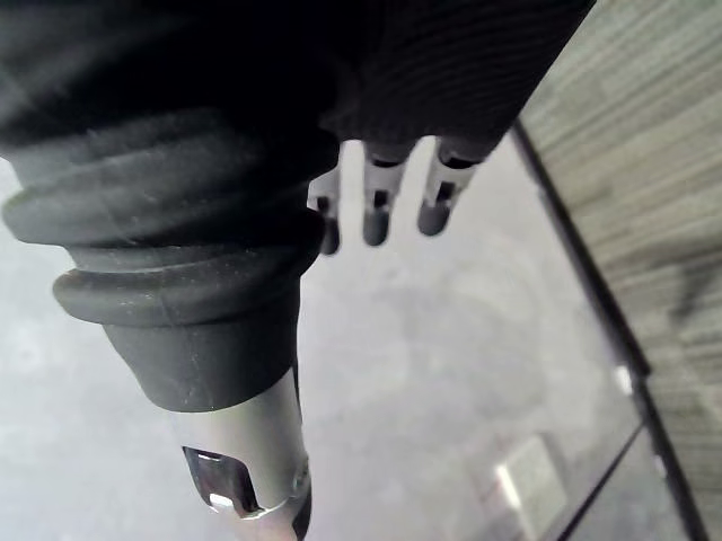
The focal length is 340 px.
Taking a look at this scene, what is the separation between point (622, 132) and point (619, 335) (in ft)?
1.18

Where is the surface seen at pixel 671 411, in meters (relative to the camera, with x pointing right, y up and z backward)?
(0.564, -0.225, -0.595)

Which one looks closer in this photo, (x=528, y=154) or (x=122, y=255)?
(x=122, y=255)

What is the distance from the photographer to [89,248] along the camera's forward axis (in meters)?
0.05

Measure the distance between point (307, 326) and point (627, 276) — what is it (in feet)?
1.95

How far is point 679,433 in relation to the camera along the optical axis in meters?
0.59

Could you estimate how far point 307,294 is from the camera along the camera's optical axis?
0.37m

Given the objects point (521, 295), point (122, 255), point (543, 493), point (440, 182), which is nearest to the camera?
point (122, 255)

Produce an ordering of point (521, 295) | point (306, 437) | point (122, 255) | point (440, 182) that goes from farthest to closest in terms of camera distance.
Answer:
point (521, 295) > point (306, 437) > point (440, 182) > point (122, 255)

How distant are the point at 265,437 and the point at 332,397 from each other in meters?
0.27

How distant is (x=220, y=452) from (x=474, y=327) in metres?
0.46

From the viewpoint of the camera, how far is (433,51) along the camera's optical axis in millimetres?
67

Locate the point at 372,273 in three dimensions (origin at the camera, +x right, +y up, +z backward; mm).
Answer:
(26, 14, -426)

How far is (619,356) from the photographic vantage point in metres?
0.65

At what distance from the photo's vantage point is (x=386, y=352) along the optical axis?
1.303 ft

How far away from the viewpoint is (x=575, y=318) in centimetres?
64.5

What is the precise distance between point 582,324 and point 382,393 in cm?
49.2

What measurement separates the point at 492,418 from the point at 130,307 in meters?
0.48

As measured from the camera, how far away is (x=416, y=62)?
6.9 centimetres

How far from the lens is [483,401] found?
0.45 m

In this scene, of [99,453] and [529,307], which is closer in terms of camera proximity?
[99,453]

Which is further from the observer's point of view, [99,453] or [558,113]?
[558,113]

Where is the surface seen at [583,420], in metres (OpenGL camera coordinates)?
(0.375, -0.222, -0.553)
